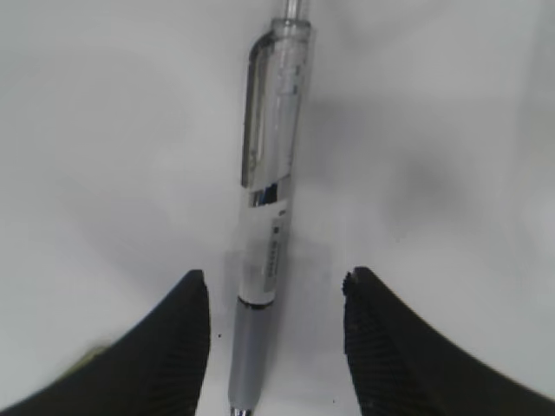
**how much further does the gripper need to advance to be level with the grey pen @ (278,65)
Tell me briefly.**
Close to 0.022 m.

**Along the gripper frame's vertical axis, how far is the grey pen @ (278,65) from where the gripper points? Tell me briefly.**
You need 0.056 m up.

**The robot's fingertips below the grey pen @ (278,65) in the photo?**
Yes.

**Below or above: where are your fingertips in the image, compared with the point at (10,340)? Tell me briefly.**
The fingertips appear above the point at (10,340) in the image.

